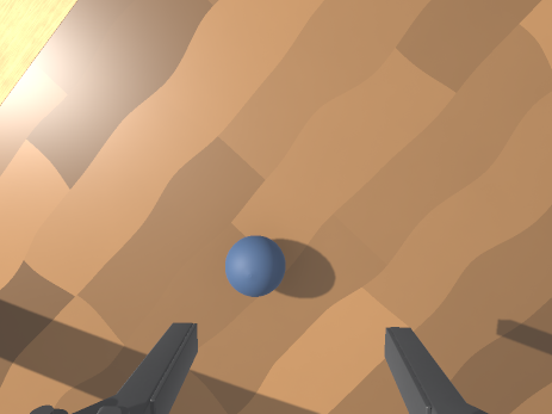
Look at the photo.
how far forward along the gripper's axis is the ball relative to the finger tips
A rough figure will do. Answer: 11 centimeters.
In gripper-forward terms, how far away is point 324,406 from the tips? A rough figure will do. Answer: 14 centimeters.
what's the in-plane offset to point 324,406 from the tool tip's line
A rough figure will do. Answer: Right: 3 centimeters and down: 14 centimeters.
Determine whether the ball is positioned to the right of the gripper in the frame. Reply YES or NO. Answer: NO.
